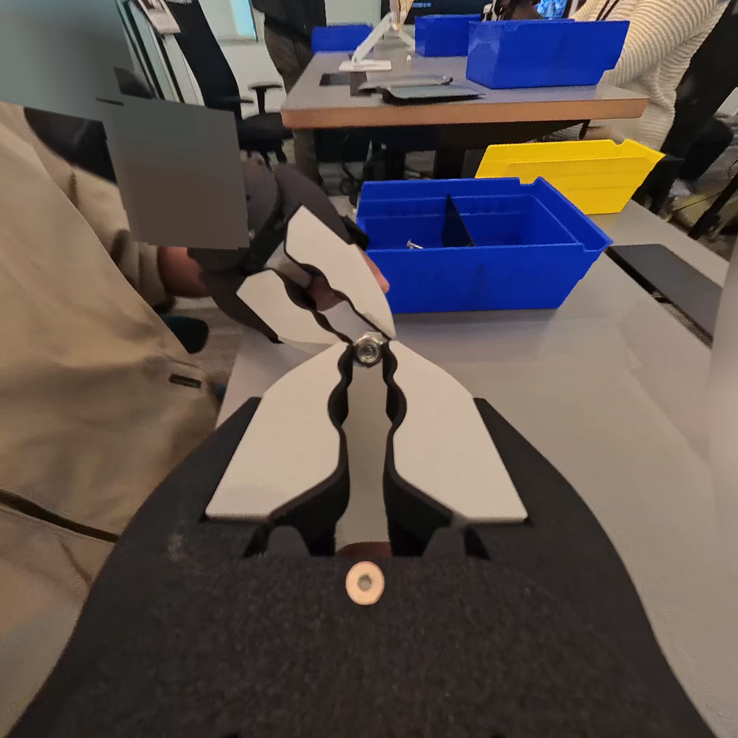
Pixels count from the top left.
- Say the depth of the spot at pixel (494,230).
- 538 mm.
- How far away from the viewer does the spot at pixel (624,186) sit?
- 582 mm.
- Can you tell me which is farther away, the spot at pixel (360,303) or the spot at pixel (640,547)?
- The spot at pixel (640,547).
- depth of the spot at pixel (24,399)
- 224 mm.
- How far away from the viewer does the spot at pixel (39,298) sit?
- 240 mm.
